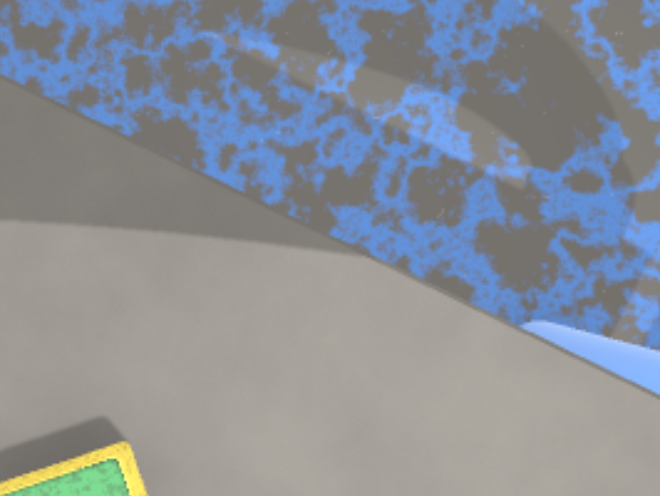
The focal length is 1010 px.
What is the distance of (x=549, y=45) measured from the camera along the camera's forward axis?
1.308 m

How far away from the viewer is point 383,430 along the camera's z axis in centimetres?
44.1

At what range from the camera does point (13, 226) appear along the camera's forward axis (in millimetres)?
430

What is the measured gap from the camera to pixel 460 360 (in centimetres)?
44.3

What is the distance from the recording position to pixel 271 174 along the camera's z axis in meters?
1.284

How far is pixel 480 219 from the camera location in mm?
1303
